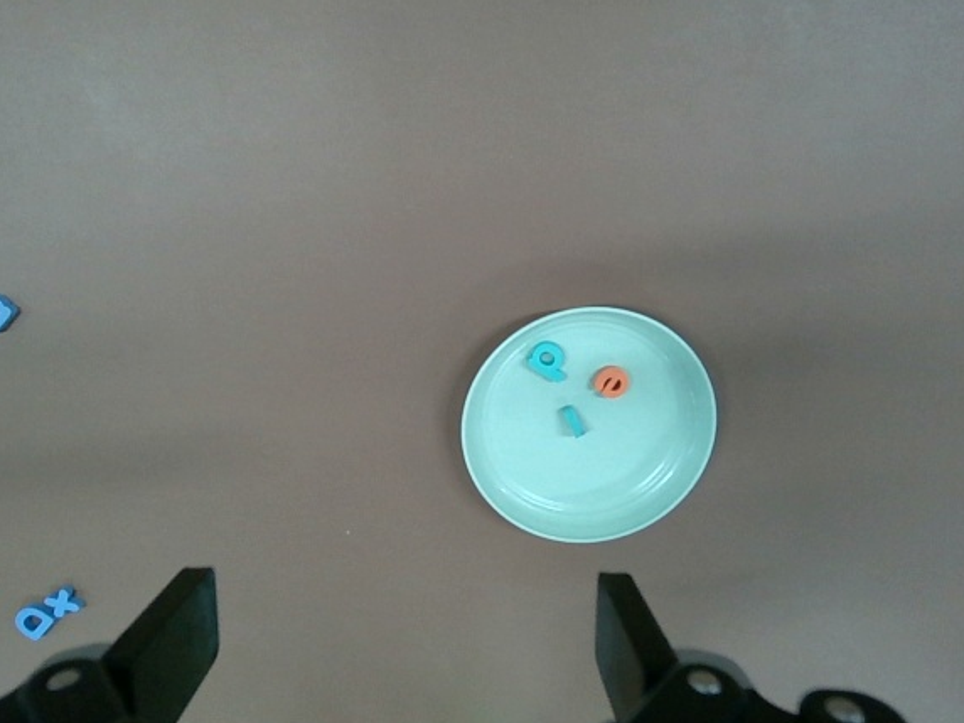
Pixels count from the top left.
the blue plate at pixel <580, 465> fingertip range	39.2 cm
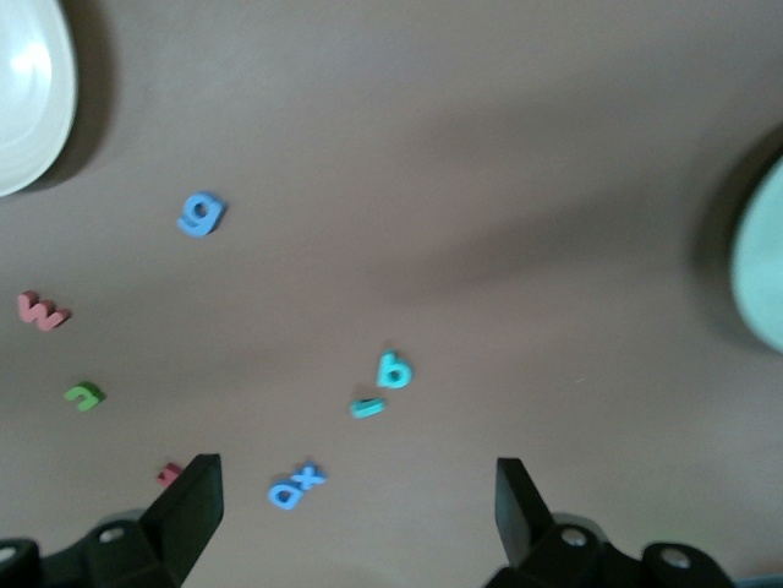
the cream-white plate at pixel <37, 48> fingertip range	32.4 cm
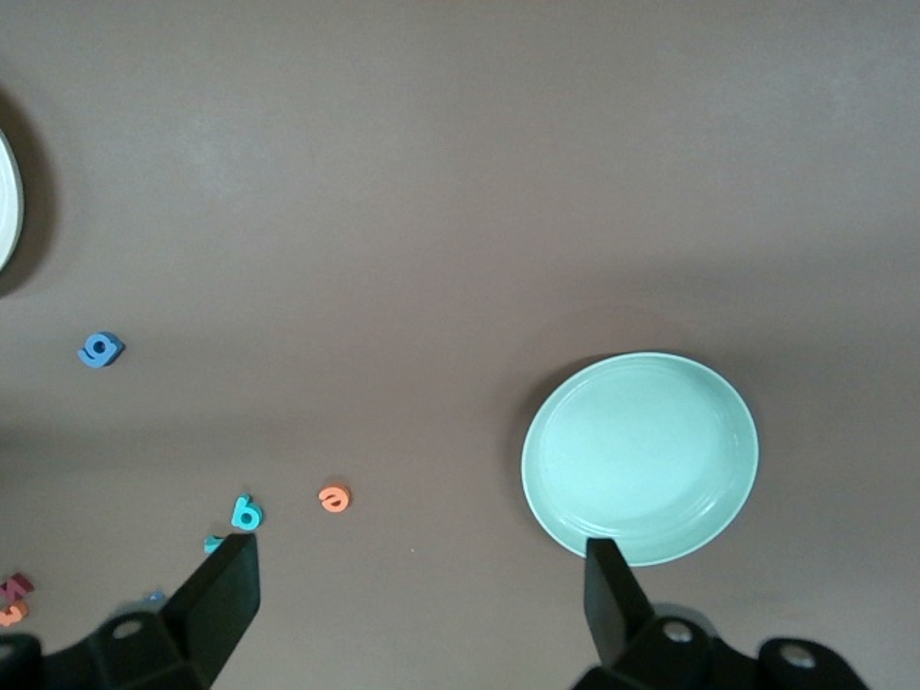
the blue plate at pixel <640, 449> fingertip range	36.4 cm
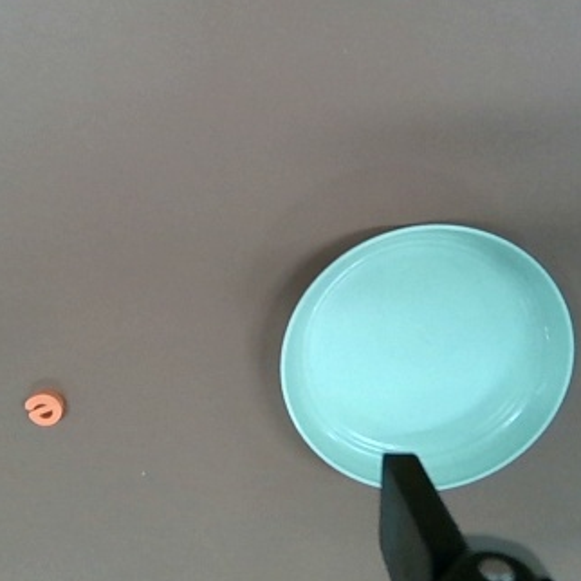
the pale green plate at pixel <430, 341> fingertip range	36.0 cm
